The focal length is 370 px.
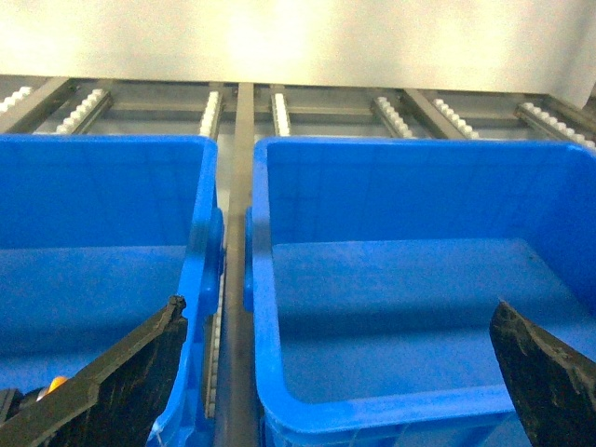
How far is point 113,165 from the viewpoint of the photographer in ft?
1.347

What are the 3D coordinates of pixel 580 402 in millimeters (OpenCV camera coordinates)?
(53, 32, 73)

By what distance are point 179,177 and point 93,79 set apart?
2.399ft

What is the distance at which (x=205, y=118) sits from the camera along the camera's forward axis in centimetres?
86.3

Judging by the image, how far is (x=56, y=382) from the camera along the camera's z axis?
326 millimetres

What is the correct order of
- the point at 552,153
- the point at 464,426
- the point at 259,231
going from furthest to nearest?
the point at 552,153 > the point at 259,231 > the point at 464,426

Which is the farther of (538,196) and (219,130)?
(219,130)

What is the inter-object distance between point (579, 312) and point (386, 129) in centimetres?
68.2

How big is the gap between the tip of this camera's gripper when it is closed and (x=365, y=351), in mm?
338

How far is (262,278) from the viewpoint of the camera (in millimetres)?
264

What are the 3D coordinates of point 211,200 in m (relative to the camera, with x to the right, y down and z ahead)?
(-0.083, -0.029, 0.334)

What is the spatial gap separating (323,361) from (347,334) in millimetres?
45

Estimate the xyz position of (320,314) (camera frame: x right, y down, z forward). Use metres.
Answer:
(0.018, 0.095, 0.448)

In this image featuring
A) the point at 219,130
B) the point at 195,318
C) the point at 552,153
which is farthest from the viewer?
the point at 219,130

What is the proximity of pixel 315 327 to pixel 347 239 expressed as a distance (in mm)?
146

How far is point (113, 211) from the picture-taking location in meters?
0.453

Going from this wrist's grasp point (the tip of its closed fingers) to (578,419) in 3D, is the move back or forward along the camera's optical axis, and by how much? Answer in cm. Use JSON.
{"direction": "back", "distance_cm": 2.8}

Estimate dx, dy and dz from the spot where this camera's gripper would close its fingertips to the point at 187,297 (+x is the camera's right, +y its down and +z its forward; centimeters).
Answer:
(-8.6, 1.9, 14.7)

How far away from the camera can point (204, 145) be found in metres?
0.401

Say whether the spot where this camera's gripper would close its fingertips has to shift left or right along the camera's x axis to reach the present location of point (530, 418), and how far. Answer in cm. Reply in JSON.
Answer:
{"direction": "right", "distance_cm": 4.3}

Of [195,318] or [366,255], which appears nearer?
[195,318]

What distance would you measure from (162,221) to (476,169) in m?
0.400

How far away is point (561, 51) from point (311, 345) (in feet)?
3.603

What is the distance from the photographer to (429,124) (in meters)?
0.899

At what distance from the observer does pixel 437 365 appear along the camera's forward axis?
41.1 centimetres

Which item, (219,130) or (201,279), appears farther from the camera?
(219,130)

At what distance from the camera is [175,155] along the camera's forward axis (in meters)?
0.411
